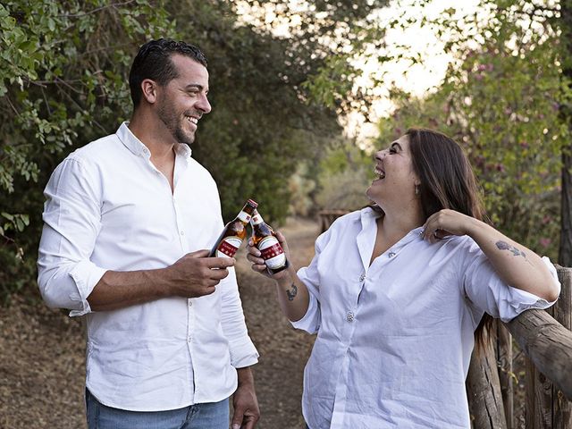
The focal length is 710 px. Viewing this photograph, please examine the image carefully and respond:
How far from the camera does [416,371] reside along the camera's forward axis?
7.89 ft

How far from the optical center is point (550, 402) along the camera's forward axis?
2.95 metres

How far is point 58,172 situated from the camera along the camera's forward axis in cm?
247

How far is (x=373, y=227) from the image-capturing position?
2727 millimetres

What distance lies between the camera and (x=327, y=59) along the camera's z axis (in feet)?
22.1

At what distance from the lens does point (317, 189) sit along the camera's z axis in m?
29.2

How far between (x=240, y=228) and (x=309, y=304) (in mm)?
467

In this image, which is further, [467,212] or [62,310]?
[62,310]

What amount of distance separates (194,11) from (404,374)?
5.94 metres

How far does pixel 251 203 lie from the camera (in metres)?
2.57

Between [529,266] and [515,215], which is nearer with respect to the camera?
[529,266]

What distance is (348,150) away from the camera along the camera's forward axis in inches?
477

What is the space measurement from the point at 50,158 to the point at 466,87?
431 cm

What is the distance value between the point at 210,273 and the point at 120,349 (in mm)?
407

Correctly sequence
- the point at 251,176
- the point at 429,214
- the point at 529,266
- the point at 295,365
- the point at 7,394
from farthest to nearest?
the point at 251,176, the point at 295,365, the point at 7,394, the point at 429,214, the point at 529,266

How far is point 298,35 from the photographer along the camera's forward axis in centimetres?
887

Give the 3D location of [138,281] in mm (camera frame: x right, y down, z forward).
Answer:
(-496, 226, 2385)

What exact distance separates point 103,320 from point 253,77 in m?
6.98

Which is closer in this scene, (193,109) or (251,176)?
(193,109)

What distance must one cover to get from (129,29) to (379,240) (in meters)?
2.72

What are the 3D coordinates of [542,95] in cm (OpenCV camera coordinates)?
(239, -111, 664)

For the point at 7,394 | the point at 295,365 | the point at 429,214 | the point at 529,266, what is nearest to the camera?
the point at 529,266

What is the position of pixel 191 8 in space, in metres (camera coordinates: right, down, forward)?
(-0.98, -2.14, 7.38)
